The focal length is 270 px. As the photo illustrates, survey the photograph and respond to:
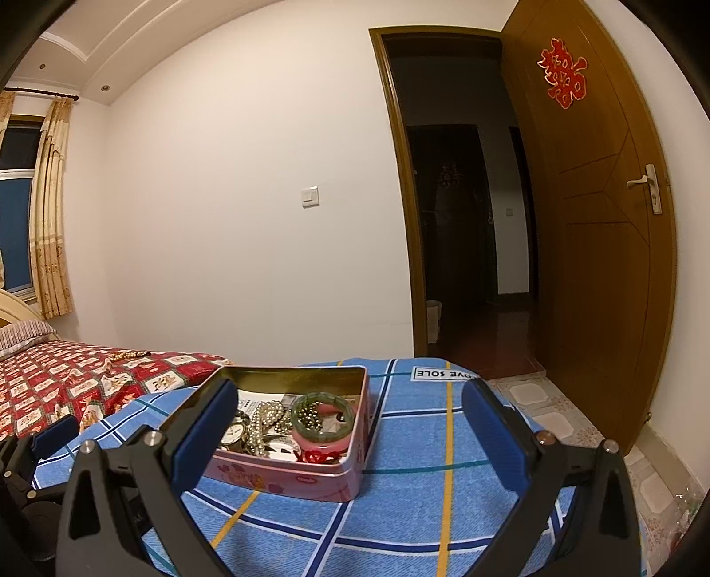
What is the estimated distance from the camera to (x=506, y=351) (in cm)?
165.9

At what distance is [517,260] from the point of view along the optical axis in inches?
99.50

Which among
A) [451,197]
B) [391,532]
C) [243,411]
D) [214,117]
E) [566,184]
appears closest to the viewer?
[391,532]

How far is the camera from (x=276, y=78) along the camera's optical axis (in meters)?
1.088

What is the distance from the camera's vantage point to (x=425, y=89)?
7.237ft

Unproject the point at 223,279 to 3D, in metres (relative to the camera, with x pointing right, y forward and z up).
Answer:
(-0.675, 1.387, 0.131)

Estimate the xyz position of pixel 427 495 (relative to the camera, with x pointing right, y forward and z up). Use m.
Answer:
(0.061, 0.160, -0.144)

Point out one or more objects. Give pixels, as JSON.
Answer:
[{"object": "wooden door", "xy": [590, 249]}]

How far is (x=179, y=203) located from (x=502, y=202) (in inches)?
114.73

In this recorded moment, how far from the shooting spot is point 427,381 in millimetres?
311

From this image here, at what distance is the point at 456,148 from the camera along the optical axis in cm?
234.1

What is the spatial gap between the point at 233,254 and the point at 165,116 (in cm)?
122.7

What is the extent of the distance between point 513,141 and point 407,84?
4.350ft

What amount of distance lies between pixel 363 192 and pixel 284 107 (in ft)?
2.158

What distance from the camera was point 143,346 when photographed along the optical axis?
1.623 m

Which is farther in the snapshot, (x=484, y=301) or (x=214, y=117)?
(x=484, y=301)

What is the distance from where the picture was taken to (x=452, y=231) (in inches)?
100.44

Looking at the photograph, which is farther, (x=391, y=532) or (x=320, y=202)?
(x=320, y=202)
